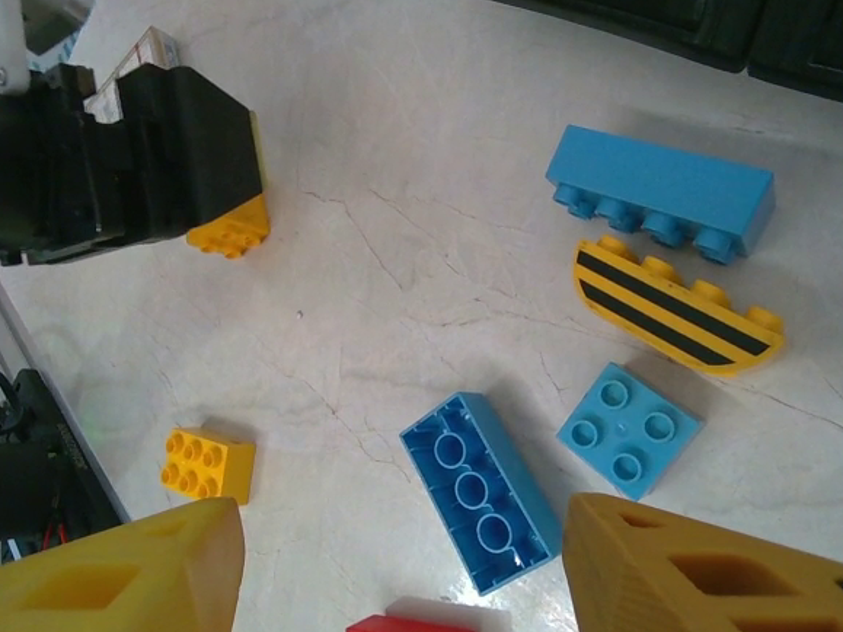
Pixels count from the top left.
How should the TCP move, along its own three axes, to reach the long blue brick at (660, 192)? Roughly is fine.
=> The TCP reaches the long blue brick at (660, 192) after a tool-frame translation of 8 centimetres to the right, 3 centimetres up and 10 centimetres forward.
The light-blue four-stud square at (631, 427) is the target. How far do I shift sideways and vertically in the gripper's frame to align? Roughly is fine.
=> You'd move 7 centimetres to the right and 4 centimetres down.
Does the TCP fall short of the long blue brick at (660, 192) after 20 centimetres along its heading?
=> no
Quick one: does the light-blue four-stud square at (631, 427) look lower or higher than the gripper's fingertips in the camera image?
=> The light-blue four-stud square at (631, 427) is higher in the camera image.
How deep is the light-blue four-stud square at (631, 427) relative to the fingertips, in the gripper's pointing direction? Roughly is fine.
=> 8 centimetres forward.
